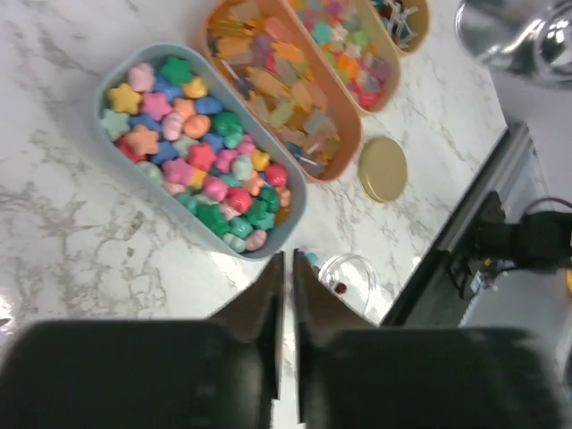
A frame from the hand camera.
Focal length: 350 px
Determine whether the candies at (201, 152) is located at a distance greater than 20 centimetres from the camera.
yes
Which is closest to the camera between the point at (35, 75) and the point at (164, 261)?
point at (35, 75)
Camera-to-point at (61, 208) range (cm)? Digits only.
25.5
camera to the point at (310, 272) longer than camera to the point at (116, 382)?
yes
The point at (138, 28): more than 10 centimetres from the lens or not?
yes
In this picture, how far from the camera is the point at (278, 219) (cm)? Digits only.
34.3
